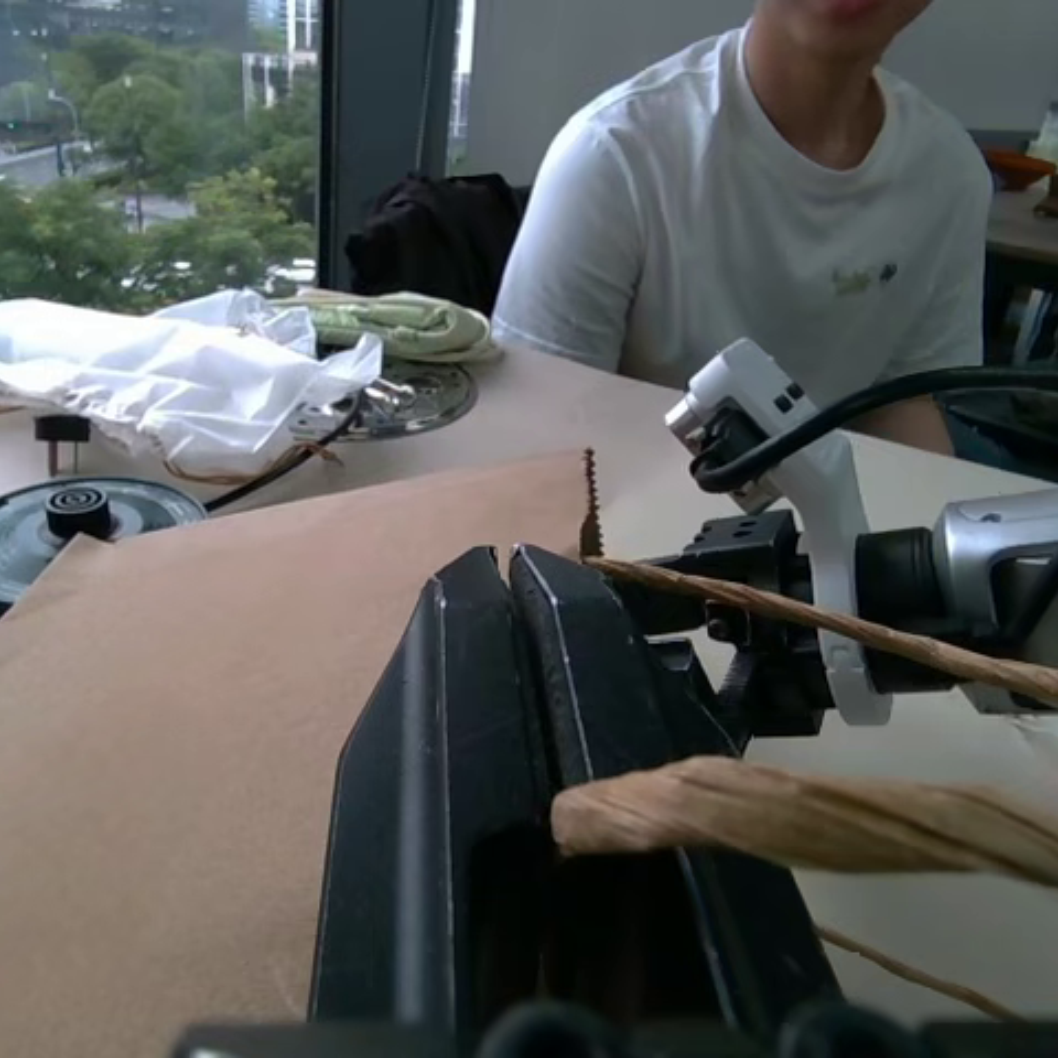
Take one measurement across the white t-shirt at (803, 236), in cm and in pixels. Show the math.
Real size ~ 42.1 cm
Opposite edges: (545, 162), (981, 288)
Apparent size = sqrt((981 - 545)**2 + (288 - 162)**2) = 454 px
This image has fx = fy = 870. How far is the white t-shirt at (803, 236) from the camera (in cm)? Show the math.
Distance from the camera = focal length * real size / apparent size = 870 * 42.1 / 454 = 80.7 cm
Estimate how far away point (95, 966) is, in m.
0.121
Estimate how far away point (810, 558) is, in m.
0.238
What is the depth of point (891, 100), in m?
0.746
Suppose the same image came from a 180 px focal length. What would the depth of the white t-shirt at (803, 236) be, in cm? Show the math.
Distance from the camera = focal length * real size / apparent size = 180 * 42.1 / 454 = 16.7 cm
